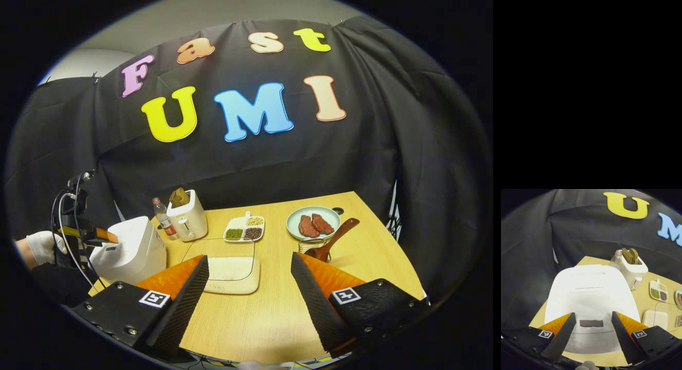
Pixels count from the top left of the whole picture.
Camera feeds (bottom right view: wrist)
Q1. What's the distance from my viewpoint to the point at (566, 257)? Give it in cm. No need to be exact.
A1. 68cm from the camera.

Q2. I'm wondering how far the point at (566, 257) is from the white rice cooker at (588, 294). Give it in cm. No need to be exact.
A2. Around 59cm.

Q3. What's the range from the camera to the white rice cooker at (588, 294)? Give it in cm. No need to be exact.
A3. Close to 20cm.

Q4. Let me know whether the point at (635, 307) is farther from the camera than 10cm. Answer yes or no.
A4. yes

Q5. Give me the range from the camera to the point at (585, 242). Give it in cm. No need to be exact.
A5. The depth is 52cm.

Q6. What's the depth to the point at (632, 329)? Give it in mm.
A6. It's about 75mm away.

